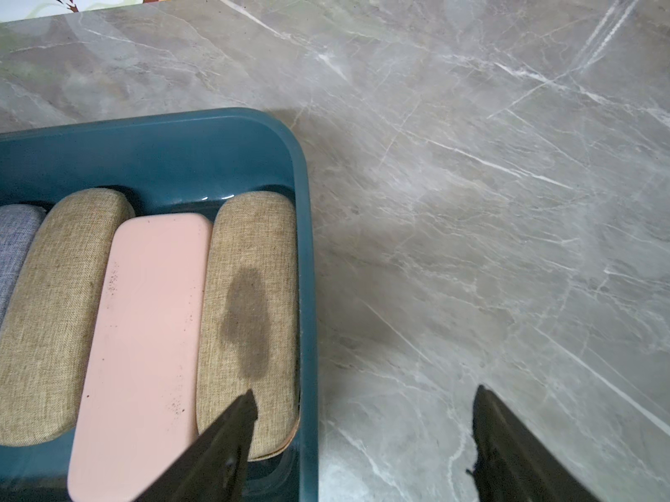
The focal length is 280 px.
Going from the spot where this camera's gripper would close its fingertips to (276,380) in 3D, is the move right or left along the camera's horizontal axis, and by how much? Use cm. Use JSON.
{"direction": "left", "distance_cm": 4.2}

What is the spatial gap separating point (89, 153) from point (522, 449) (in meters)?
0.28

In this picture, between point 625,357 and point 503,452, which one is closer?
point 503,452

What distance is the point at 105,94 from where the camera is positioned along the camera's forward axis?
31.1 centimetres

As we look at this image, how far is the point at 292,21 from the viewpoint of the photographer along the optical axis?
313mm

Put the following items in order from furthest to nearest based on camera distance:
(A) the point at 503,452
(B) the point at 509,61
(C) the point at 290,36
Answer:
1. (C) the point at 290,36
2. (B) the point at 509,61
3. (A) the point at 503,452

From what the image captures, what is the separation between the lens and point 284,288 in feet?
0.61

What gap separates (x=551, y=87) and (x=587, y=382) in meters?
0.24

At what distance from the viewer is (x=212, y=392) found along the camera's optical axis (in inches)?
6.76

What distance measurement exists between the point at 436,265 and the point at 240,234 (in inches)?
5.68

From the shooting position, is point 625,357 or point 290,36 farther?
point 290,36

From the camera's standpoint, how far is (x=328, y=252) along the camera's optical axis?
0.746ft

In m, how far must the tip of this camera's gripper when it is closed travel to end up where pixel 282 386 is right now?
0.09

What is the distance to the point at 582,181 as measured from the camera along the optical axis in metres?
0.22

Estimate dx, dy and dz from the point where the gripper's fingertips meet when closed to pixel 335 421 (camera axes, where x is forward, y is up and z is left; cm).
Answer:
(9.6, -5.7, 0.8)

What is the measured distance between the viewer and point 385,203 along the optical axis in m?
0.23

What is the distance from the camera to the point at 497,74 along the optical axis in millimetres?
259

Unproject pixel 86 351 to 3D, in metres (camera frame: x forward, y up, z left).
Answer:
(0.191, -0.059, 0.155)

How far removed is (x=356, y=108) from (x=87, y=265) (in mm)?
239

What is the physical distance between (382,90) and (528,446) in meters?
0.28

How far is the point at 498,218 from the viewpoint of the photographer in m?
0.22

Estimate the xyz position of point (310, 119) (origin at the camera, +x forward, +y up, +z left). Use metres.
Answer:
(0.270, 0.116, 0.022)

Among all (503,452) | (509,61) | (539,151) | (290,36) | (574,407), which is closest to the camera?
(503,452)

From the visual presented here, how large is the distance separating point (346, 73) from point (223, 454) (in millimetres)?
299

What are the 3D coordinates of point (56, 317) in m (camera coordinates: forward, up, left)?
(0.192, -0.039, 0.174)

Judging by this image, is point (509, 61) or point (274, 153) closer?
point (274, 153)

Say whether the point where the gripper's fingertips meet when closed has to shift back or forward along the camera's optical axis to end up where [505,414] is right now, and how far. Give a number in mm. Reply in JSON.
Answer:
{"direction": "back", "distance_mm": 21}
